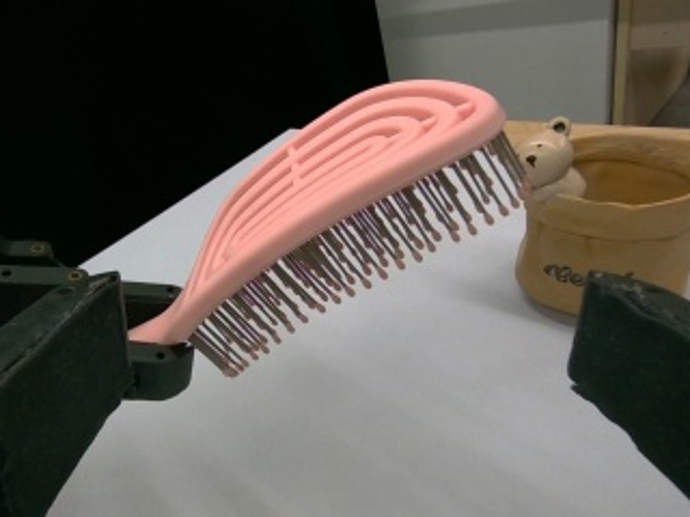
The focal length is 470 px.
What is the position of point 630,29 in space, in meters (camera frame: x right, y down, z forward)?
(0.710, -0.575, 1.227)

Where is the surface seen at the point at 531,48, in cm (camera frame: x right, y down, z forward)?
(52.7, -59.9, 137.5)

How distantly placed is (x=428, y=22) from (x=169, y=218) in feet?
4.368

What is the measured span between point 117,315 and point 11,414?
2.8 cm

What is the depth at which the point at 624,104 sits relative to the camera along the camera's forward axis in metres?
1.349

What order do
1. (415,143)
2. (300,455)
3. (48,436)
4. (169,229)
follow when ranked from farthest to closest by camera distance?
(169,229)
(300,455)
(415,143)
(48,436)

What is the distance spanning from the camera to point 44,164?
3.499 ft

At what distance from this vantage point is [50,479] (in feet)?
0.214

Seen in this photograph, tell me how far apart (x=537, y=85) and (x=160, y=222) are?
4.211 feet

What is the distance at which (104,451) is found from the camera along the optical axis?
0.274m

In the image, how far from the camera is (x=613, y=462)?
204mm

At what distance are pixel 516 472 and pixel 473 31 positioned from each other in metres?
1.501

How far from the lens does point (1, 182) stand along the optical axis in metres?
1.003

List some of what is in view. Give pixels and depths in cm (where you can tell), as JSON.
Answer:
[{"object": "brush", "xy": [324, 184]}, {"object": "cup", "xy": [626, 216], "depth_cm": 21.2}]

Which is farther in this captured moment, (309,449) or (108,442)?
(108,442)

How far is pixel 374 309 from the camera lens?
0.313 metres

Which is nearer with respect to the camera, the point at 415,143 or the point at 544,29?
the point at 415,143

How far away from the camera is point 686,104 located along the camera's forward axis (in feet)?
5.164
